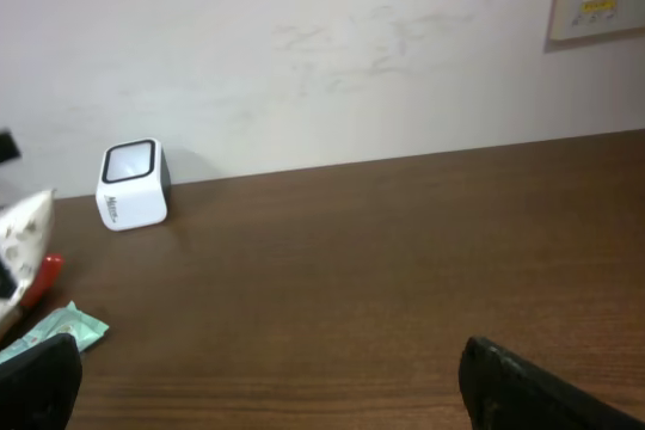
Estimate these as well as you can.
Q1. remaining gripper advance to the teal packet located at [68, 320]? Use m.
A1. Looking down the gripper's axis, the fingertips are behind the teal packet located at [68, 320] by 0.198 m.

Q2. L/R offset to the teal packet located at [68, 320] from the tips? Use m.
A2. For the fingers to line up with the teal packet located at [68, 320], the hand should shift 0.177 m left.

